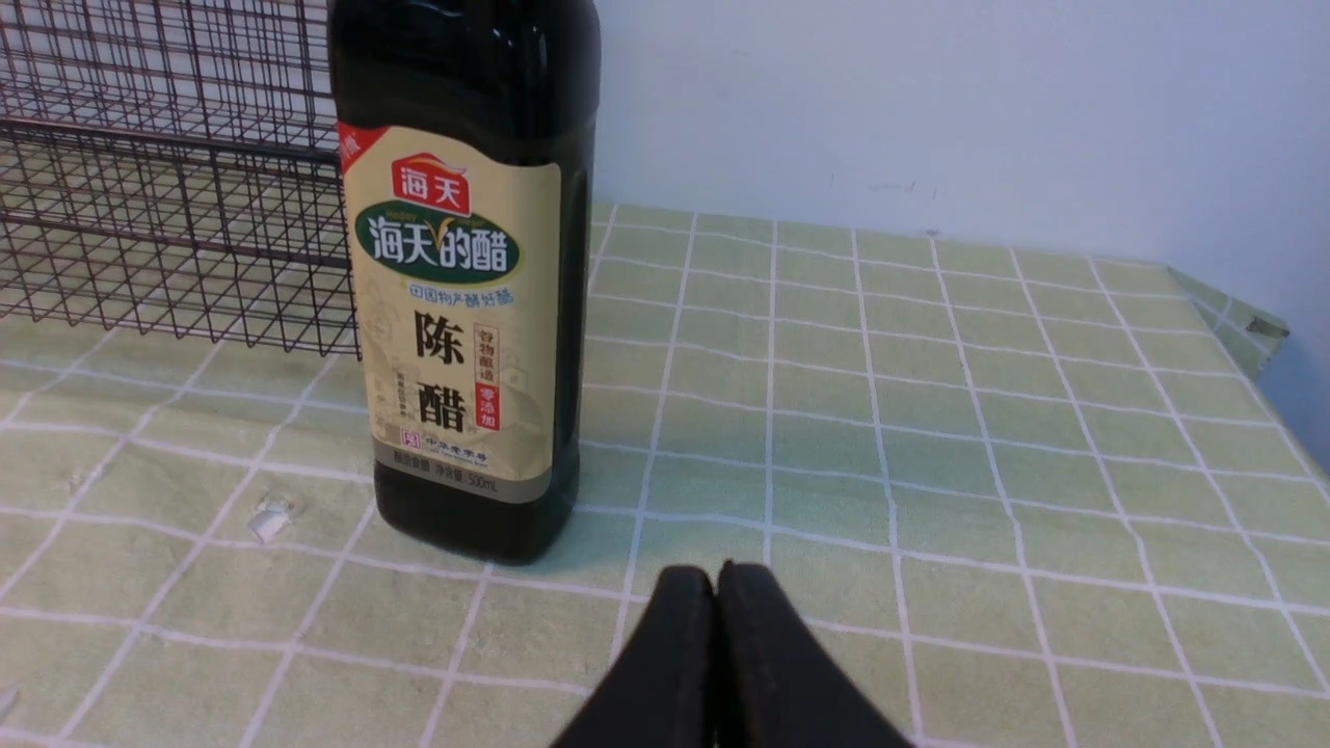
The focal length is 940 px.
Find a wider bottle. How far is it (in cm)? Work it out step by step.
Position in the image: (462, 313)
Endpoints: (351, 281), (586, 281)
Size in pixels = 586 − 351 = 235 px
Actual size ≈ 7.0 cm
Depth = focal length × actual size / size in pixels = 940 × 7.0 / 235 = 28.0 cm
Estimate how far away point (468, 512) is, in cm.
32.6
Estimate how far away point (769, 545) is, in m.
0.361
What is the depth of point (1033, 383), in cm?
47.1
